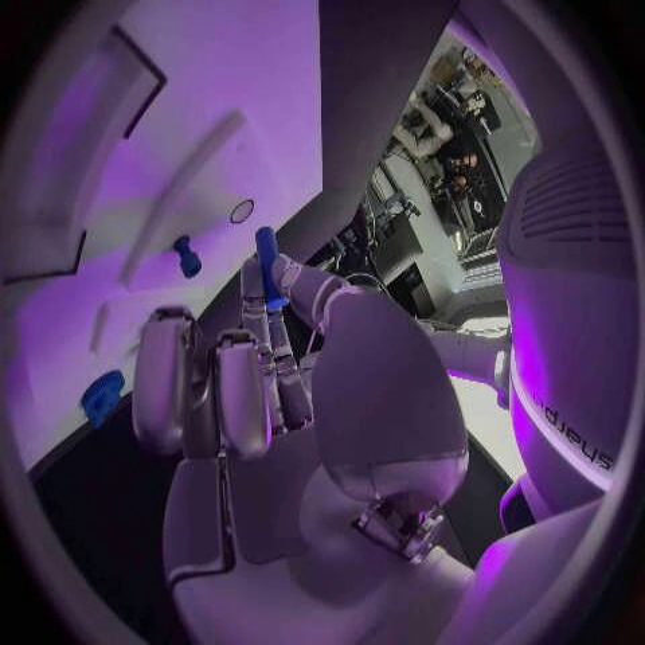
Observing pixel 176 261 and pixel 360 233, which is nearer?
pixel 176 261

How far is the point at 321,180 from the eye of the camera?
7.62 inches

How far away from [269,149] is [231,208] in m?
0.04

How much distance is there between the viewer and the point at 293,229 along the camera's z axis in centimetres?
26.5

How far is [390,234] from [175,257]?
5.041ft

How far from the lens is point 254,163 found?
9.7 cm

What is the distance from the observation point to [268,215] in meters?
0.17

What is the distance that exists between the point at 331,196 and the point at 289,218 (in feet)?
0.30

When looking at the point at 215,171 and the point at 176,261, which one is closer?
the point at 215,171

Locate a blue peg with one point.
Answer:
[268,262]

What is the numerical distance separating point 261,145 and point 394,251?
149.1 cm

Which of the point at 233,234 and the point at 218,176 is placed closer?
the point at 218,176

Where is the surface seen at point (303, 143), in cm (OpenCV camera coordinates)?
(-1.1, -11.1, 11.4)

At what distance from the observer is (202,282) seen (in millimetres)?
172

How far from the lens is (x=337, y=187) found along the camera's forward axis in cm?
24.9

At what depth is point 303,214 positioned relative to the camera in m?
0.24

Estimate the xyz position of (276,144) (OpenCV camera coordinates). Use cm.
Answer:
(-2.8, -9.4, 9.6)

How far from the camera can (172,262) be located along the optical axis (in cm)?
10.5
